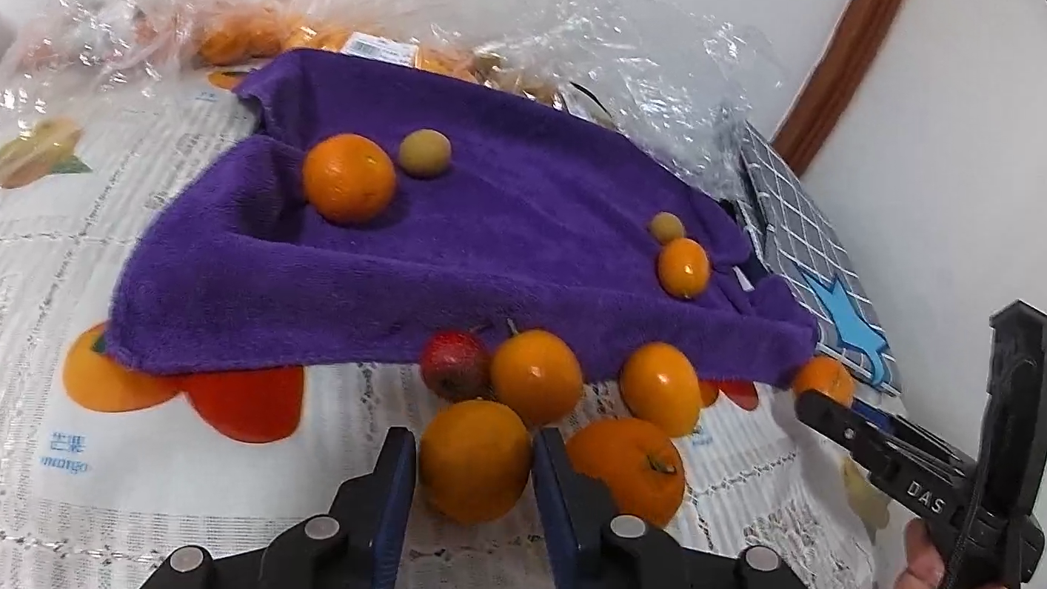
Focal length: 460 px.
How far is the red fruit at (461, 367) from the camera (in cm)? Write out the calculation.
Physical span ≈ 2.3 cm
Edge pixels: (420, 366), (489, 368)
Span in pixels = √((489 − 420)² + (368 − 366)²) = 69 px
Distance = focal length × physical span ÷ span in pixels = 460 × 2.3 ÷ 69 = 15.3 cm
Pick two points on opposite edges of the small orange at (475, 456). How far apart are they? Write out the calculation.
Physical span ≈ 3.5 cm
Edge pixels: (475, 399), (475, 523)
Span in pixels = 523 − 399 = 124 px
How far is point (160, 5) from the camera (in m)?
0.185
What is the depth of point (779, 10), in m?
0.416
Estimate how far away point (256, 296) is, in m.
0.122
